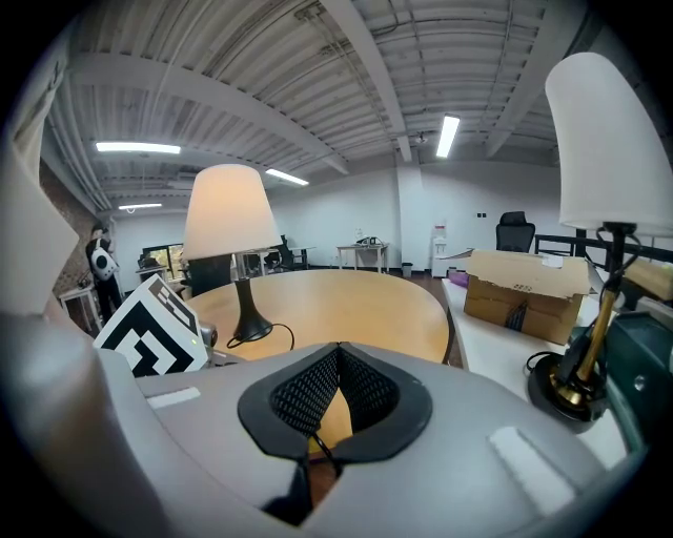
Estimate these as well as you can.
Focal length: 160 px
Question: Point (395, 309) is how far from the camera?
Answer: Around 44cm

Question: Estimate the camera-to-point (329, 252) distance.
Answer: Around 481cm

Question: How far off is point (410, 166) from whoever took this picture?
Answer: Around 316cm

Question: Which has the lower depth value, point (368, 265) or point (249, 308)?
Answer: Point (249, 308)

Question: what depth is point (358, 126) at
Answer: Around 239cm

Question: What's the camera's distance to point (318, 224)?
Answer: Around 476cm

